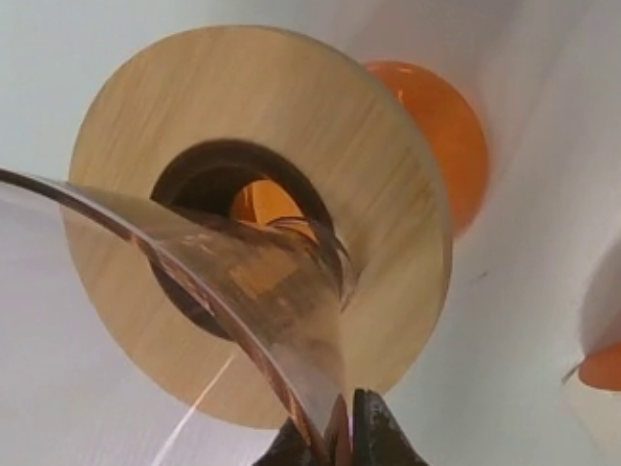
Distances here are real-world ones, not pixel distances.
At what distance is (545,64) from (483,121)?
3.3 cm

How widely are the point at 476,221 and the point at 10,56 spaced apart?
0.841 feet

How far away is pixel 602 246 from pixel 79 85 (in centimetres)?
26.6

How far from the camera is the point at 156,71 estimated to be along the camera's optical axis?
0.21 m

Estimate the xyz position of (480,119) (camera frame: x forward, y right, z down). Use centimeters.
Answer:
(31.9, 7.2, -4.7)

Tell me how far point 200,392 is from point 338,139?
0.08 metres

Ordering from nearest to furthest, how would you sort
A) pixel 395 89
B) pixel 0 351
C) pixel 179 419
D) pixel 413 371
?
pixel 0 351, pixel 179 419, pixel 395 89, pixel 413 371

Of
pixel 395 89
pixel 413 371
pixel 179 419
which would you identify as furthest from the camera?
pixel 413 371

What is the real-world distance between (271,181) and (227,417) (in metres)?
0.07

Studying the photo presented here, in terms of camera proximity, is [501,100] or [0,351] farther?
[501,100]

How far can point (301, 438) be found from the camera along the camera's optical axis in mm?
107

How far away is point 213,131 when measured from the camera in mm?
211

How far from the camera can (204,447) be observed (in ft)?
0.64

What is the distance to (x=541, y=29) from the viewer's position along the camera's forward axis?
30.1 cm

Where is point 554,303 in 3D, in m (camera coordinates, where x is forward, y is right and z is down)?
(0.325, 0.108, 0.031)

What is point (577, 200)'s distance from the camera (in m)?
0.31

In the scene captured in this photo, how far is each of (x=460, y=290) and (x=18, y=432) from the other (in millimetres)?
216

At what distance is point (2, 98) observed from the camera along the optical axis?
418 mm

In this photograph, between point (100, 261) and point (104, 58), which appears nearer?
point (100, 261)

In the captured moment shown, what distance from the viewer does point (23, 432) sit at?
0.583ft

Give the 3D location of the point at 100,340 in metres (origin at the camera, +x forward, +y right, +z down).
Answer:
(0.198, -0.055, 0.028)

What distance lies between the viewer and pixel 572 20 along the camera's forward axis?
11.63 inches

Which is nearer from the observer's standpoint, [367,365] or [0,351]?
[0,351]
